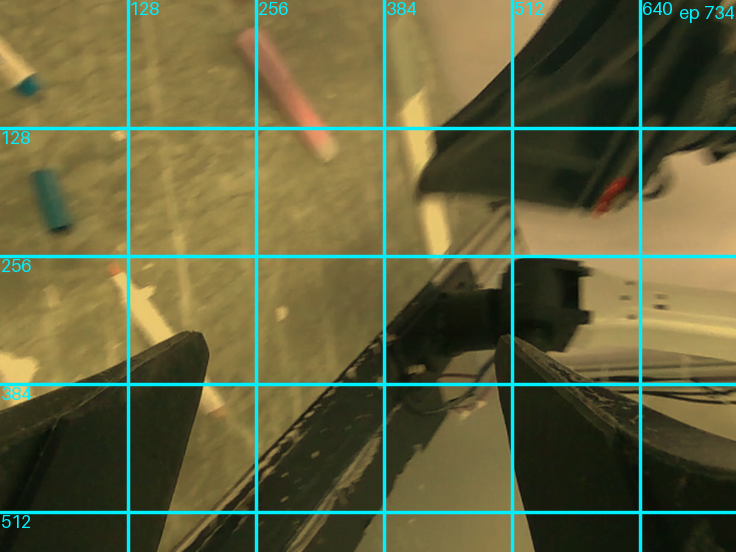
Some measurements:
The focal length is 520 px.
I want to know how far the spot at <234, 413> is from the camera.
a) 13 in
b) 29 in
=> a)
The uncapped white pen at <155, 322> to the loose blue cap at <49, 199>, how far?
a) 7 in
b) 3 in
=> b)
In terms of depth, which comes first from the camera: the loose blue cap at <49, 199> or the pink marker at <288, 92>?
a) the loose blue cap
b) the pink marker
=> a)
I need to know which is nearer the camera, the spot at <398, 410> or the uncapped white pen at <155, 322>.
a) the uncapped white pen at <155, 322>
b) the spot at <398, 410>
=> a)
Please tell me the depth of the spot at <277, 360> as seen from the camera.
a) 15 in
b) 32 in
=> a)
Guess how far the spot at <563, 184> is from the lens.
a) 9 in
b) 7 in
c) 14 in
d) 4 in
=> a)
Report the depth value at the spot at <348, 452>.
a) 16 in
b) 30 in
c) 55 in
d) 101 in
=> a)
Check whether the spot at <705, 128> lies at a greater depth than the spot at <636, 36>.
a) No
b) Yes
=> b)
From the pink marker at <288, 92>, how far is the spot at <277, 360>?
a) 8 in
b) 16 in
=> a)
